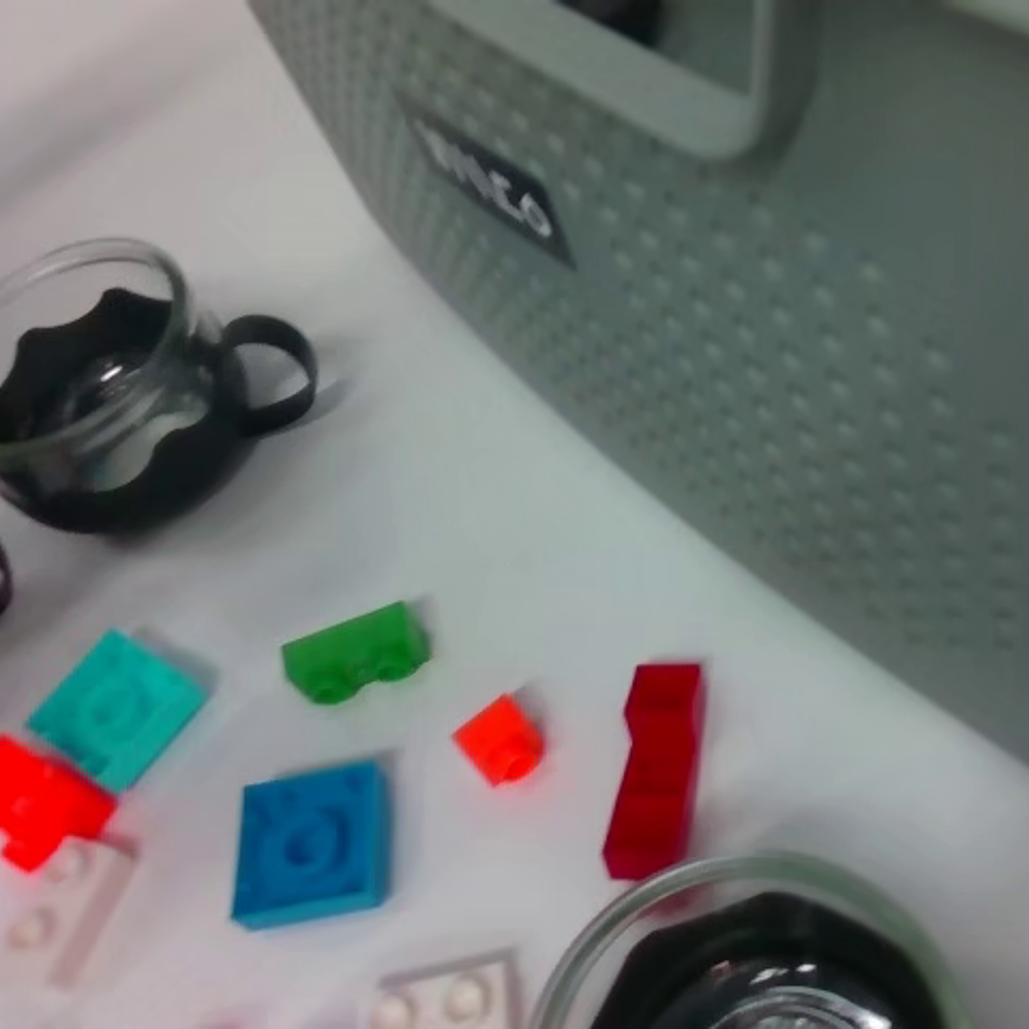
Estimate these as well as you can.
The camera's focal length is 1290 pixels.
- Measured side to side, is the blue block larger than 2.7 inches?
- Nope.
- Which sits in front relative to the camera, the blue block or the grey-green storage bin?
- Pretty sure it's the grey-green storage bin.
